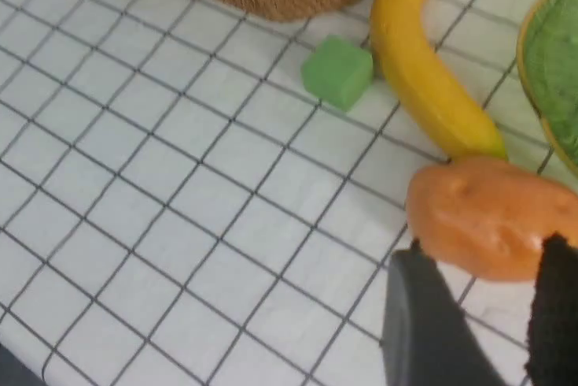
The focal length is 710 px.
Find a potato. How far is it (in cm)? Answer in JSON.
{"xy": [497, 214], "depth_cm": 36.6}
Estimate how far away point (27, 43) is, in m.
0.609
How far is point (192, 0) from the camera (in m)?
0.580
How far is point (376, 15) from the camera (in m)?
0.482
